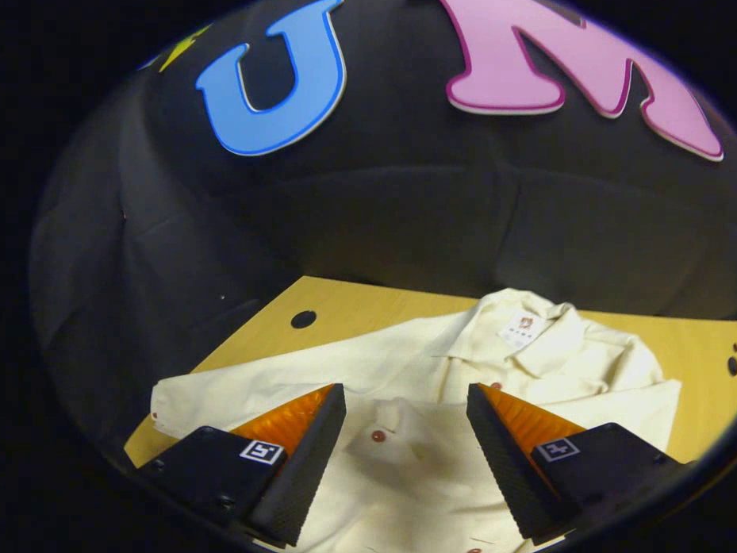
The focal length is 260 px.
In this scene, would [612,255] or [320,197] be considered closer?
[612,255]

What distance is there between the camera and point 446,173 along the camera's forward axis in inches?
10.63

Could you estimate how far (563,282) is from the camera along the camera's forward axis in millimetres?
291

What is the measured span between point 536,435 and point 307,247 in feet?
1.571

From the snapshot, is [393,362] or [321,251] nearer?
[393,362]

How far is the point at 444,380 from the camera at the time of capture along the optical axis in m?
0.283

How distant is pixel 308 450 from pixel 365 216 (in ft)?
1.161

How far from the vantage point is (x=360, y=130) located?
0.272 metres

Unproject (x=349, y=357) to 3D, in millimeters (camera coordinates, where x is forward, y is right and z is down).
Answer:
(370, -31, 139)

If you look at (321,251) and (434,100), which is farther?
(321,251)

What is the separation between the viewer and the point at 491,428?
0.282ft

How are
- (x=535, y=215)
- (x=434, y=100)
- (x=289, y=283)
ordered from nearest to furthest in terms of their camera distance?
(x=434, y=100)
(x=535, y=215)
(x=289, y=283)

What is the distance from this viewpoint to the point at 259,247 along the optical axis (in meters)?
0.501

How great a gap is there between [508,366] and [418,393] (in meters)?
0.121

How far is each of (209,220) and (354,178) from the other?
0.336 m

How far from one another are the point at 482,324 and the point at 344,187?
306mm

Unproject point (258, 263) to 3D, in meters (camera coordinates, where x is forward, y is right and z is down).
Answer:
(0.527, -0.245, -0.035)

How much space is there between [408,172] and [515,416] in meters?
0.302

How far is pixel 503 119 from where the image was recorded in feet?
0.610

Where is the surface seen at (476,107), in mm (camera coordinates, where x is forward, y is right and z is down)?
(185, 100, -196)

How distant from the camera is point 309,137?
0.306 metres

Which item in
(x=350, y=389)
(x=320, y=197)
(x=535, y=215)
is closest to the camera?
(x=535, y=215)

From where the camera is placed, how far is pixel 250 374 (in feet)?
1.208
